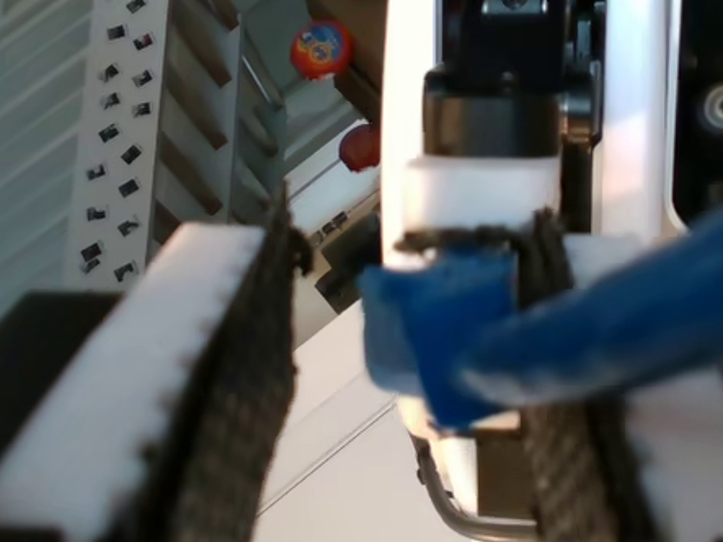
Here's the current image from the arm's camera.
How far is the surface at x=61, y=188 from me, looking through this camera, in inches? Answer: Maybe 134.7 inches.
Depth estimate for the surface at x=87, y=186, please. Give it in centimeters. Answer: Maybe 326.4 centimeters.
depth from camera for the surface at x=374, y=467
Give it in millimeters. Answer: It's 1429 millimeters away.
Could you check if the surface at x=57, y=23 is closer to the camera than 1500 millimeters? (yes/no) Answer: no
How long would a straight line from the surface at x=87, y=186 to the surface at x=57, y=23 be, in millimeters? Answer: roughly 751 millimeters
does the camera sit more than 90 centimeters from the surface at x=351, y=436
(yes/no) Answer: yes
